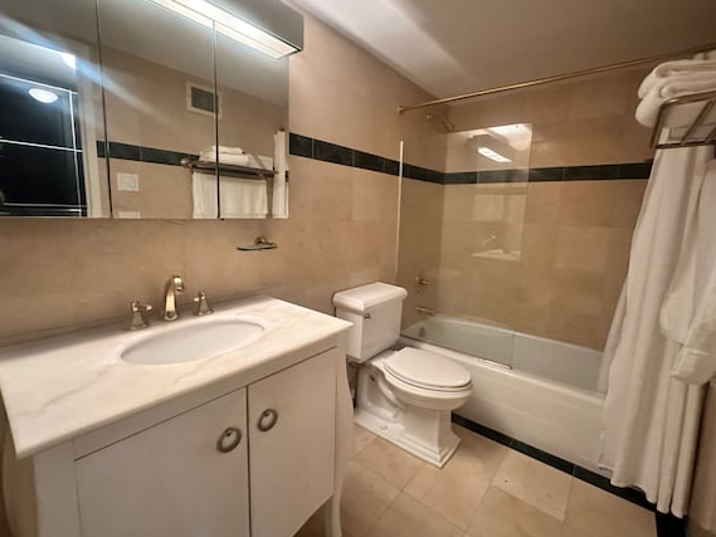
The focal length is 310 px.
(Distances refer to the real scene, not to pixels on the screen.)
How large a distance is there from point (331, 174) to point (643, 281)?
55.7 inches

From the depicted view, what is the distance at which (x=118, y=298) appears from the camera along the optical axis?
1.08 metres

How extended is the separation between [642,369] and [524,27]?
5.17 feet

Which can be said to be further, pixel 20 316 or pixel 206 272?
pixel 206 272

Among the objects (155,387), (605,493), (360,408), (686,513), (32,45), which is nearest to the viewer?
(155,387)

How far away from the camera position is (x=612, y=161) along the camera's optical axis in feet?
6.23

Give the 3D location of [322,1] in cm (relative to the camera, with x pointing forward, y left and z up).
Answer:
(136, 15, 119)

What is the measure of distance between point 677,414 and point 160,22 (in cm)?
216

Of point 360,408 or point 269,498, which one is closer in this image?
point 269,498

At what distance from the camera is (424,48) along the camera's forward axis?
5.46 feet

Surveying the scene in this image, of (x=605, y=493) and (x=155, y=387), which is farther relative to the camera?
(x=605, y=493)

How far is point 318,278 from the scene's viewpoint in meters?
1.71

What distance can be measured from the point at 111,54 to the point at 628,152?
260 centimetres

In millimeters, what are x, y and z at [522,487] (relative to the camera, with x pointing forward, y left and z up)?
(1487, -789, -1036)

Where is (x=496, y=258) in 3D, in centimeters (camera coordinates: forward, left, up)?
(233, -106, 8)

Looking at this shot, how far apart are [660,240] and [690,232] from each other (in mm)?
80

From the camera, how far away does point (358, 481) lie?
154 cm

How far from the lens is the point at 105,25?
0.95m

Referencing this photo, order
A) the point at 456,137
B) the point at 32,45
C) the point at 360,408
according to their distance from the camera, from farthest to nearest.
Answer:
the point at 456,137 → the point at 360,408 → the point at 32,45

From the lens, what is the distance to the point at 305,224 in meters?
1.60

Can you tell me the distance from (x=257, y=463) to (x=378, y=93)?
75.7 inches

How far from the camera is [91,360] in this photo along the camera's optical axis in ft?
2.77

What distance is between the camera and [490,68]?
185 cm
